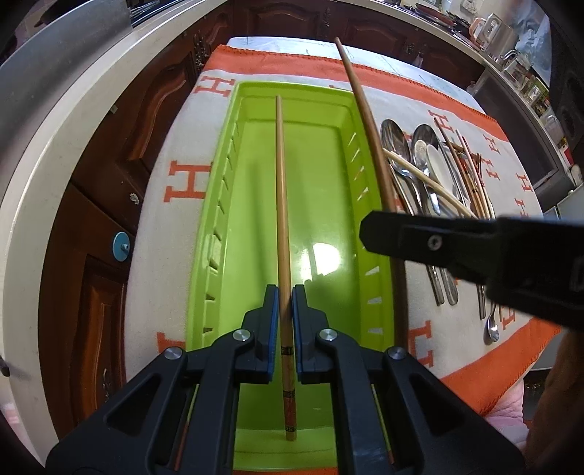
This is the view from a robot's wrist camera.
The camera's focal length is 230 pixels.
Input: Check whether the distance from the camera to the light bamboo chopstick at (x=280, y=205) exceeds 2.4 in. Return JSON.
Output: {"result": true}
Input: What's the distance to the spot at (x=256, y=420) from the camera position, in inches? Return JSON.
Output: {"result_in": 4.6}
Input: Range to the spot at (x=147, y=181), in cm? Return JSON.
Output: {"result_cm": 28.2}
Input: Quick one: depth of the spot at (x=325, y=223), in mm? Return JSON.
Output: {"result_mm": 179}
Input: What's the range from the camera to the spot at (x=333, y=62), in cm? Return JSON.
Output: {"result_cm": 29.6}
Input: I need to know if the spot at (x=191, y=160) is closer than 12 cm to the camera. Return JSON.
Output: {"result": false}
